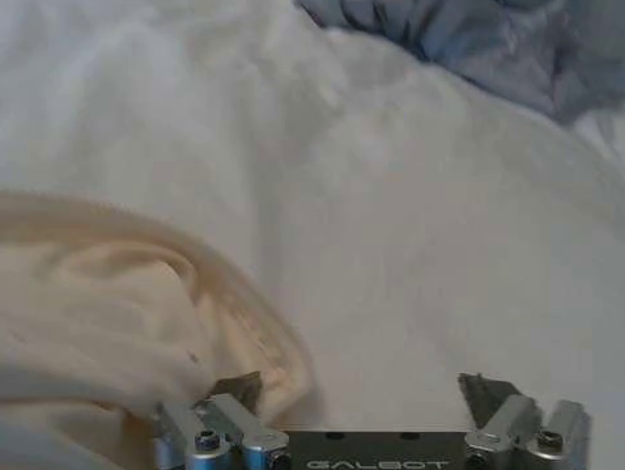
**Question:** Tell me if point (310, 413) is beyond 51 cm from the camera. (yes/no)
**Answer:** No

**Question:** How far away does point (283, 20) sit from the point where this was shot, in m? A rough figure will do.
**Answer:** Maybe 0.63 m.

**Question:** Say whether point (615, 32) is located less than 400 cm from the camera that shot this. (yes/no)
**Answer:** Yes

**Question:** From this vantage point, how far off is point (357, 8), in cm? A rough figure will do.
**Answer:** Its depth is about 69 cm.

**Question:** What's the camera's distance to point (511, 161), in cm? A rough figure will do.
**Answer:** Around 46 cm.

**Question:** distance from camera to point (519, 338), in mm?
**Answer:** I'd estimate 270 mm.

